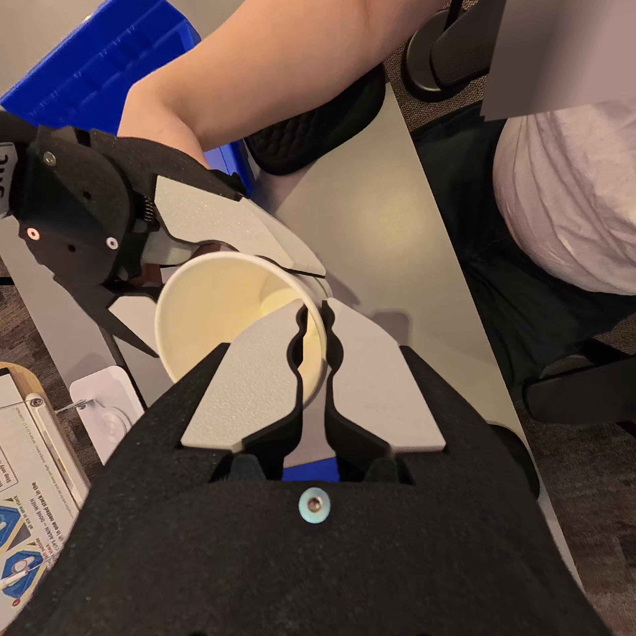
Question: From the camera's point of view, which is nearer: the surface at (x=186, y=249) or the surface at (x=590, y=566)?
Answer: It looks like the surface at (x=186, y=249) is nearer.

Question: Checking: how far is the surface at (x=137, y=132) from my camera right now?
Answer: The camera is 17.2 centimetres from the surface at (x=137, y=132).

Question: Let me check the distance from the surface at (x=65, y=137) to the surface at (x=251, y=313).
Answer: Approximately 12.2 centimetres.

